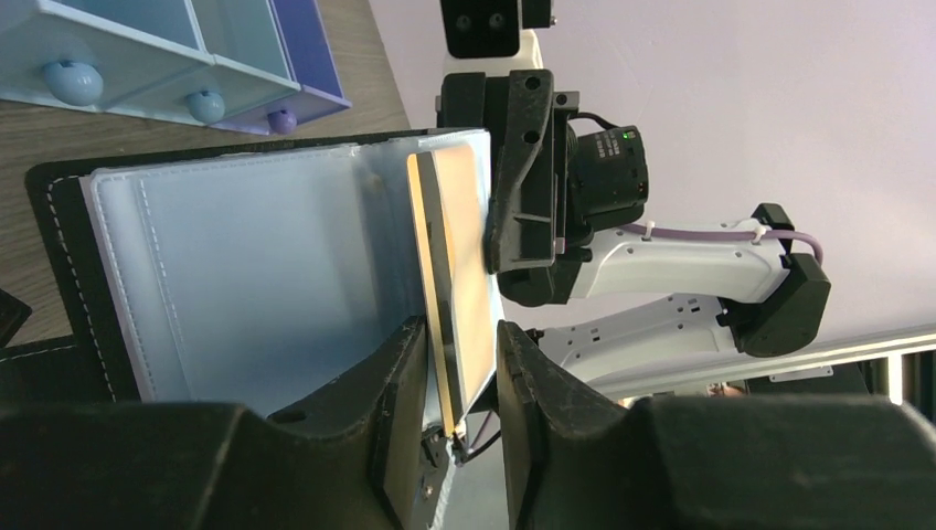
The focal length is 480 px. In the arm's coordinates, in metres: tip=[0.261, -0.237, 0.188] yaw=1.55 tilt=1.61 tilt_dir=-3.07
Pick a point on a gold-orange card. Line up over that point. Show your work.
Gold-orange card: pixel (468, 254)
Where the gripper would land: (60, 426)
Gap right in the picture ≈ -0.005 m (as if seen from straight overhead; perspective puts the point's pixel right of the landing spot)
Gap up in the picture ≈ 0.027 m
Picture right, in the arm's axes = (cos(yaw), sin(yaw)) = (cos(1.55), sin(1.55)) = (0.021, 1.000)
Picture up, in the arm's axes = (-sin(yaw), cos(yaw)) = (-1.000, 0.021)
Move = gap right × picture right + gap up × picture up = -0.005 × (0.021, 1.000) + 0.027 × (-1.000, 0.021) = (-0.027, -0.004) m
New position = tip + move = (0.261, -0.237) + (-0.027, -0.004) = (0.234, -0.241) m
Distance to move = √((-0.027)² + (-0.004)²) = 0.027 m
Lined up before the move (within 0.02 m)? 0.027 ≥ 0.02, so no
